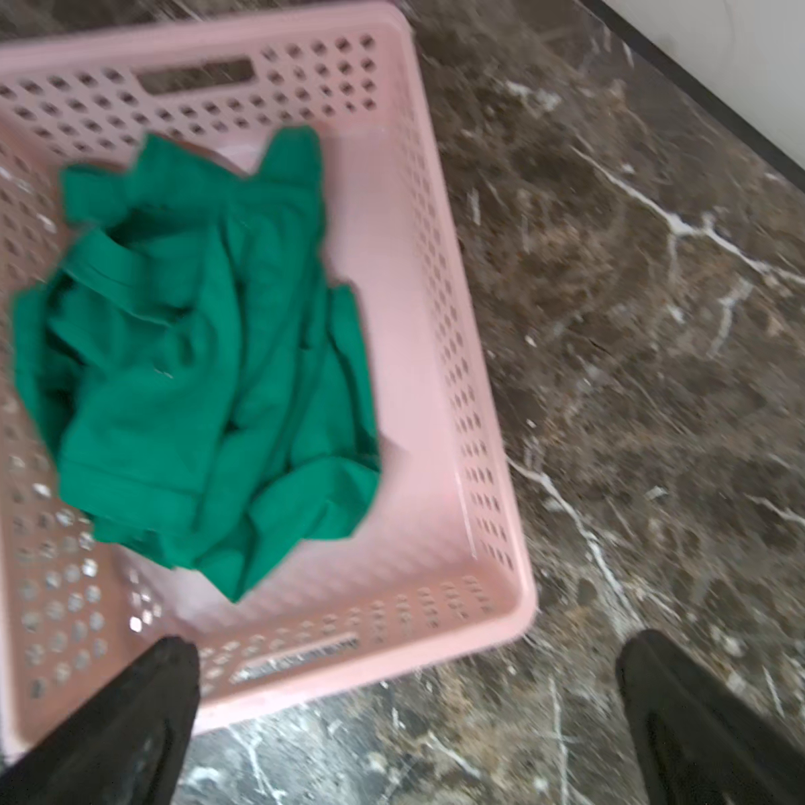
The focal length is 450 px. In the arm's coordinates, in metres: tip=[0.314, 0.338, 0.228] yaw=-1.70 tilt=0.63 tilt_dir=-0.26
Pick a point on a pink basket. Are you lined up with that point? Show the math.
Pink basket: pixel (395, 599)
Spot straight below the gripper: (379, 534)
Gap right in the image: about 0.010 m
Gap up in the image: about -0.035 m
Image right, in the arm's axes = (cos(yaw), sin(yaw)) = (cos(-1.70), sin(-1.70)) = (-0.129, -0.992)
Image up, in the arm's axes = (-sin(yaw), cos(yaw)) = (0.992, -0.129)
Move = gap right * image right + gap up * image up = 0.010 * (-0.129, -0.992) + (-0.035) * (0.992, -0.129) = (-0.036, -0.005) m
Target = tip + move = (0.314, 0.338) + (-0.036, -0.005) = (0.278, 0.333) m
Length of the move = sqrt((-0.036)^2 + (-0.005)^2) = 0.036 m
Lined up (within 0.02 m)? 0.036 >= 0.02, so no
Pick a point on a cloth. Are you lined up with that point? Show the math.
Cloth: pixel (194, 381)
Spot straight below the gripper: (379, 534)
Gap right in the image: about -0.110 m
Gap up in the image: about 0.085 m
Image right, in the arm's axes = (cos(yaw), sin(yaw)) = (cos(-1.70), sin(-1.70)) = (-0.129, -0.992)
Image up, in the arm's axes = (-sin(yaw), cos(yaw)) = (0.992, -0.129)
Move = gap right * image right + gap up * image up = -0.110 * (-0.129, -0.992) + 0.085 * (0.992, -0.129) = (0.099, 0.098) m
Target = tip + move = (0.314, 0.338) + (0.099, 0.098) = (0.413, 0.436) m
Length of the move = sqrt(0.099^2 + 0.098^2) = 0.139 m
Lined up (within 0.02 m)? 0.139 >= 0.02, so no
